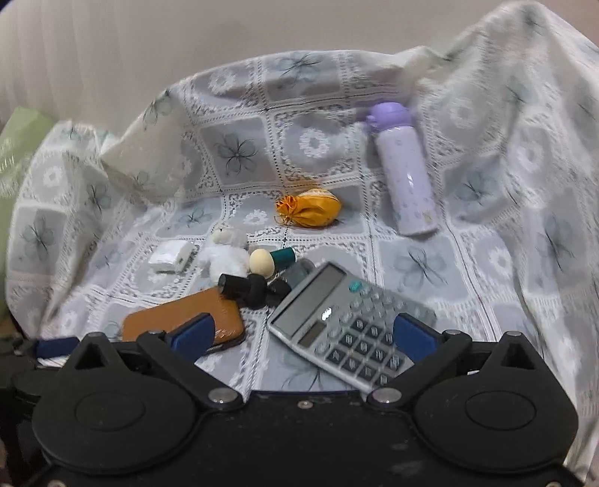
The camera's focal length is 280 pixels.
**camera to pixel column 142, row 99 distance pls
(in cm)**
Roughly 40.5cm

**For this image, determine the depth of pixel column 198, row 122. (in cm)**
Roughly 38.5cm

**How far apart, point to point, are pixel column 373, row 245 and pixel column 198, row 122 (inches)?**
Roughly 12.7in

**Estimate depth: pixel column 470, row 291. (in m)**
Roughly 0.283m

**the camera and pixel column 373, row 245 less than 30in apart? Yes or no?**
Yes

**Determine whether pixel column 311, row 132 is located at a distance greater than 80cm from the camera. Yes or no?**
No

